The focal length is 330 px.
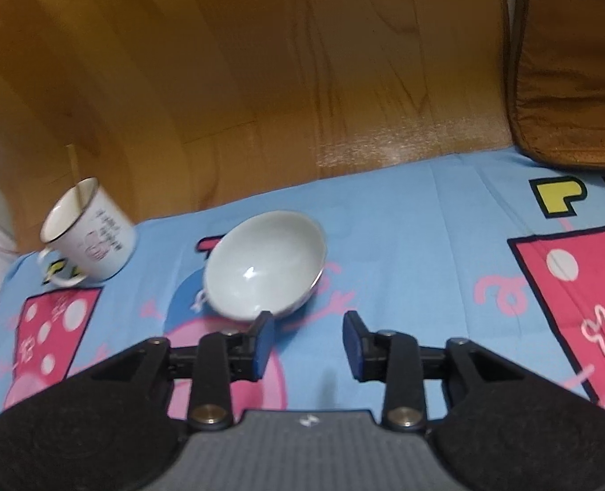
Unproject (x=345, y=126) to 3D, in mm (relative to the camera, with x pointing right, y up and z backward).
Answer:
(43, 119, -315)

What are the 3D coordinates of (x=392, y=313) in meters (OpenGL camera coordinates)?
(0.061, -0.046, -0.215)

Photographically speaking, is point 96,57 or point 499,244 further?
point 96,57

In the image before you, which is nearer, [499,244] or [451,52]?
[499,244]

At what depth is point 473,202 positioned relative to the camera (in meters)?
0.243

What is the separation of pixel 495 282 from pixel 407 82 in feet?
0.668

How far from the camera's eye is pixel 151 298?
0.960 ft

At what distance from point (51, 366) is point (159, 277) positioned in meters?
0.184

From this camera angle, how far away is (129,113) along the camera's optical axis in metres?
0.315

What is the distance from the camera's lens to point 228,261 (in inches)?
9.73

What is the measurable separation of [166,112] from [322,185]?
0.615 ft

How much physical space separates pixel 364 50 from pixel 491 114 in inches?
5.75

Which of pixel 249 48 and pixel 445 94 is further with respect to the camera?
pixel 445 94

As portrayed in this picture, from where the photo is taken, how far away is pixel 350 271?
0.245m

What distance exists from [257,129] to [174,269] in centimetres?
16.6

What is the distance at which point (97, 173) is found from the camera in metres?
0.371

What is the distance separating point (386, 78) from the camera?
0.281m

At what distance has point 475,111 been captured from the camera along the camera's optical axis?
0.934ft

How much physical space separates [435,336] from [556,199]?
0.161 metres

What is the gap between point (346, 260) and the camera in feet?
0.823

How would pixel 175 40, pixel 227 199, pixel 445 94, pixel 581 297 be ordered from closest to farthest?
pixel 581 297
pixel 175 40
pixel 445 94
pixel 227 199

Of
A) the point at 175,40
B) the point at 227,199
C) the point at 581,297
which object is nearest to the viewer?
the point at 581,297

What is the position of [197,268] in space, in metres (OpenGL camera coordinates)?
(-0.098, -0.022, -0.297)
